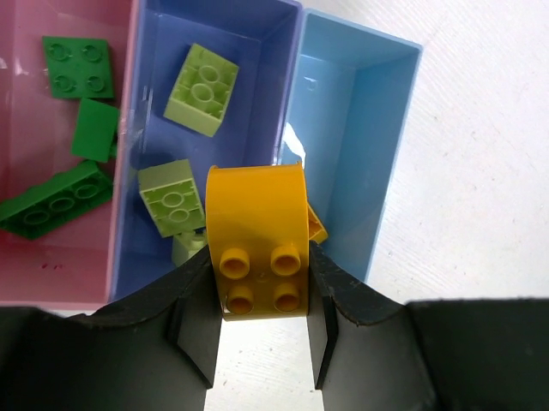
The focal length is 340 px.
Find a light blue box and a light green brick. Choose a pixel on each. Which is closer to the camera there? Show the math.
Light blue box: pixel (355, 70), depth ≈ 24.8 cm
Light green brick: pixel (168, 192), depth ≈ 20.4 cm
Comparison: 20.4 < 24.8
Closer to the camera: light green brick
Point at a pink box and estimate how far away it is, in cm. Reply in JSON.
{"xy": [57, 271], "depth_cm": 18.7}
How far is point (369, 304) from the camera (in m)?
0.076
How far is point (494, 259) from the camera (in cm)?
34.2
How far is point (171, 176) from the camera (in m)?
0.200
